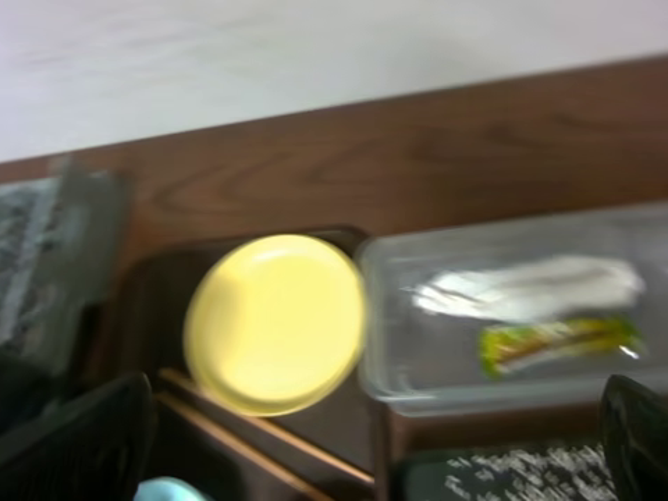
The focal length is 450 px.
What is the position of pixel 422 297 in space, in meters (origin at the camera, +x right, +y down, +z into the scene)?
(0.084, 0.044, 0.423)

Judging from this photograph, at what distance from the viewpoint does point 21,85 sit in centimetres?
55.0

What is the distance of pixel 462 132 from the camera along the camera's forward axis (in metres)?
0.527

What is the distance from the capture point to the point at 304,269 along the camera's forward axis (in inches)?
19.59

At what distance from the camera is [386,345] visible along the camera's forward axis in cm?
43.1

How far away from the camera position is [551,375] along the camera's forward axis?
38.2 cm

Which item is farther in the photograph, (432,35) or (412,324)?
(432,35)

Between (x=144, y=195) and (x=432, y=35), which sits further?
(x=144, y=195)

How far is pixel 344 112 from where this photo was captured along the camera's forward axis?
583 mm

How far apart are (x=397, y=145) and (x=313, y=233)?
0.486 ft

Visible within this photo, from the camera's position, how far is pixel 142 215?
0.588 metres

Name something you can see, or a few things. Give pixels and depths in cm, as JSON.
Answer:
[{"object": "green-and-orange wrapper", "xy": [557, 341], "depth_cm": 38.2}, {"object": "white tissue", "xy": [528, 290], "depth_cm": 40.6}, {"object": "yellow plate", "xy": [277, 323], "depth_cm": 48.0}]

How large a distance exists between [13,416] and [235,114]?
16.88 inches

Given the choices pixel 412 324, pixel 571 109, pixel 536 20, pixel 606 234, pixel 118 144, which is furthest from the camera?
pixel 118 144

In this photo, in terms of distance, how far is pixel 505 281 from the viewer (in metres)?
0.414

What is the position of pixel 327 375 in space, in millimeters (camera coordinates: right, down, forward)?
(-5, 122, 445)

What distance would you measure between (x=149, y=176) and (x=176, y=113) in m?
0.089

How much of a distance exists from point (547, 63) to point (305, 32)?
0.954 ft
